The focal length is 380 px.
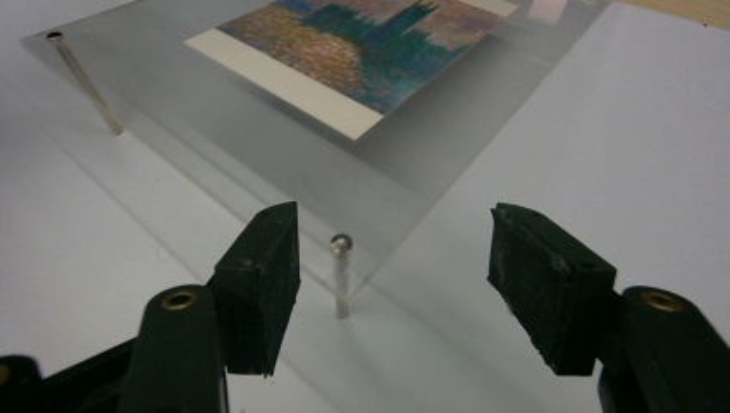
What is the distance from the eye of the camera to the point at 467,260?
0.20 meters

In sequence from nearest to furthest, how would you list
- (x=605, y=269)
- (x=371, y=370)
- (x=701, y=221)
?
(x=605, y=269)
(x=371, y=370)
(x=701, y=221)

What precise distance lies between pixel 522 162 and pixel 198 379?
0.22 metres

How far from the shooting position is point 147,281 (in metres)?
0.20

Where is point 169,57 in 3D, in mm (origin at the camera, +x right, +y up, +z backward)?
(-159, 121, -303)

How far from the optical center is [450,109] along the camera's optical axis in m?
0.25

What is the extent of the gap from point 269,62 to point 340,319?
143 millimetres

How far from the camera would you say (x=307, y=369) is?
17.7 cm

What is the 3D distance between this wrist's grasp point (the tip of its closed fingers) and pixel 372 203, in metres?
0.11

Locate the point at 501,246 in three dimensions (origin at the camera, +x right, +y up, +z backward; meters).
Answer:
(0.034, -0.010, -0.094)

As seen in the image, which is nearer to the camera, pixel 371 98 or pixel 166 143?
pixel 371 98

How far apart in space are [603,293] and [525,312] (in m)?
0.02

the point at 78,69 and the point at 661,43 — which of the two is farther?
the point at 661,43

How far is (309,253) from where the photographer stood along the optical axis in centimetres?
20.7

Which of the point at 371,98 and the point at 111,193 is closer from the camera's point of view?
the point at 371,98

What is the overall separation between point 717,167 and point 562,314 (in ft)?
0.72

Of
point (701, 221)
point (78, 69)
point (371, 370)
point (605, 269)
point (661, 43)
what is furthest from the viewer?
point (661, 43)

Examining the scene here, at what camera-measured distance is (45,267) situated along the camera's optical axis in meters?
0.21

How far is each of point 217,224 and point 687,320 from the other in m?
0.21

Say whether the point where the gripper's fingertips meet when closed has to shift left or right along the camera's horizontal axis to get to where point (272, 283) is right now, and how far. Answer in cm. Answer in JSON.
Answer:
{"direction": "left", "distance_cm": 2.7}

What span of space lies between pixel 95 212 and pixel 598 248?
29.3 centimetres

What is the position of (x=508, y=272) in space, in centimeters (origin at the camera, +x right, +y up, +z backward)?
(3.5, -1.6, -9.1)

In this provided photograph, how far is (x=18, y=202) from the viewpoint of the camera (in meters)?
0.24

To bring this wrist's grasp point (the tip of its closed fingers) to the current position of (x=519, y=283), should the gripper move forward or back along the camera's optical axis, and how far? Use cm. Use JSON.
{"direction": "back", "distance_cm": 2.5}

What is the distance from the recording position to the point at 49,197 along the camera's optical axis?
240 millimetres

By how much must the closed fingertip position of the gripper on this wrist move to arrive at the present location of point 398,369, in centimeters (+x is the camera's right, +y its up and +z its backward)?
(0.7, -7.0, -6.2)

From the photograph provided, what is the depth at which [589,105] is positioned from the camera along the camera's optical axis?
0.24m
